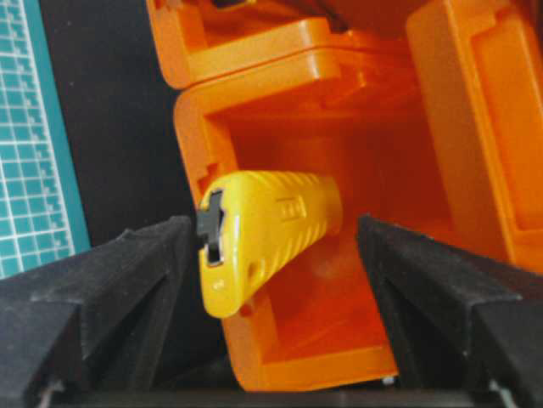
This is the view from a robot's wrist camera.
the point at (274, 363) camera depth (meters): 0.176
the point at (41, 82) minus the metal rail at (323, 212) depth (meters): No metal rail visible.
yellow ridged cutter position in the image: (265, 232)
